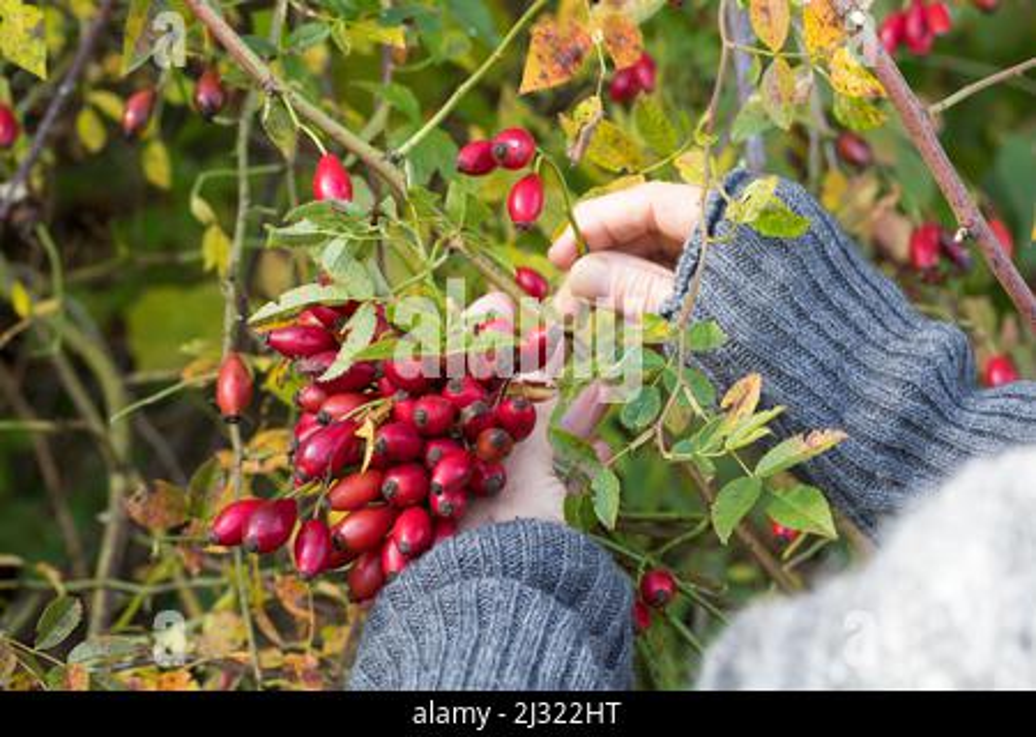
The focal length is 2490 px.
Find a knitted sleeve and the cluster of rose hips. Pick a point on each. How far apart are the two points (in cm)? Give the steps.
Knitted sleeve: pixel (503, 616), depth ~ 93.0 cm
Cluster of rose hips: pixel (387, 464), depth ~ 96.4 cm
Gap across the image ~ 7.1 cm
Depth gap = 96.4 - 93.0 = 3.4 cm
Total distance = sqrt(gap across the image**2 + depth gap**2) = sqrt(7.1**2 + 3.4**2) = 7.9 cm
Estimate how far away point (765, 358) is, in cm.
102.5
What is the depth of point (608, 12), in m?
0.975
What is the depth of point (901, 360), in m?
1.058
